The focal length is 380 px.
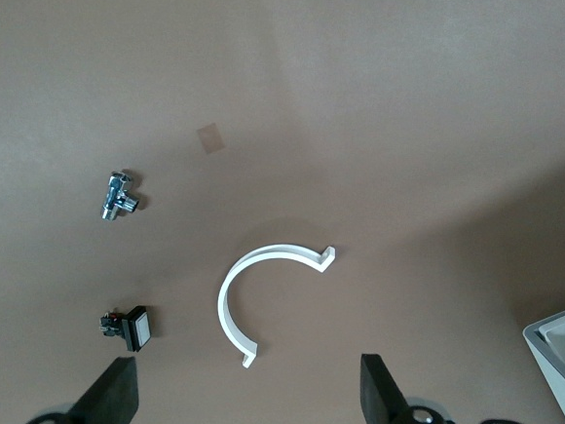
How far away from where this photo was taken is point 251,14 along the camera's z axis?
0.39 metres

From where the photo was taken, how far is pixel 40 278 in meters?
0.49

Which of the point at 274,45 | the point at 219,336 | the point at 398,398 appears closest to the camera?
the point at 398,398

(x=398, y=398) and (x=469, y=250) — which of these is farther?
(x=469, y=250)

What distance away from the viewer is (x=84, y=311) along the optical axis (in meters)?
0.50

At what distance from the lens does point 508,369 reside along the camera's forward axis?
0.50 meters

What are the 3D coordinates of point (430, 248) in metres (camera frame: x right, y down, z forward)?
(0.176, 0.043, 0.452)

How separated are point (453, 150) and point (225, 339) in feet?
1.21

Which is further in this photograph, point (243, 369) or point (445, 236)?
point (243, 369)

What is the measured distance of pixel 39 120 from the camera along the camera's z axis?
1.399 feet

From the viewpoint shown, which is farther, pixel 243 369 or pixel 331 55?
pixel 243 369

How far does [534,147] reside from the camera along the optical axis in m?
0.41

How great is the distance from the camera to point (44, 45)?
402 millimetres

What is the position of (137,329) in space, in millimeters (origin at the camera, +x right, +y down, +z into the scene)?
(-185, 151, 475)

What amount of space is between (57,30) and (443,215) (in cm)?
47.1

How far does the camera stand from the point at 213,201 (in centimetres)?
44.7

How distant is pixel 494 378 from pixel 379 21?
0.47 metres

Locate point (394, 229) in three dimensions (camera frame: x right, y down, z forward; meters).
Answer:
(0.131, 0.021, 0.447)

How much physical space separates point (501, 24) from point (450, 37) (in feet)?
0.16

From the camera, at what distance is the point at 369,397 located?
13.4cm

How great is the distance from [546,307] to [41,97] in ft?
2.13

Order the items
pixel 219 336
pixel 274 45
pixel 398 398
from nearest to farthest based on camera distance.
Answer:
1. pixel 398 398
2. pixel 274 45
3. pixel 219 336

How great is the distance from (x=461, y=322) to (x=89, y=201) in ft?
1.60
